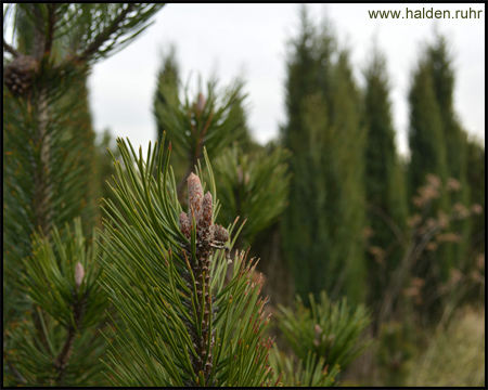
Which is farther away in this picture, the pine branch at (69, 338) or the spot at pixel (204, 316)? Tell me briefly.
the pine branch at (69, 338)
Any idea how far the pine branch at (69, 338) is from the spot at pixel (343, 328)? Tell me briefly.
It's about 27.4 cm.
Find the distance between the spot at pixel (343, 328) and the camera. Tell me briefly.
About 61.4 cm.
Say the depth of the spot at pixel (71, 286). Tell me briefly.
Depth: 57.8 cm.
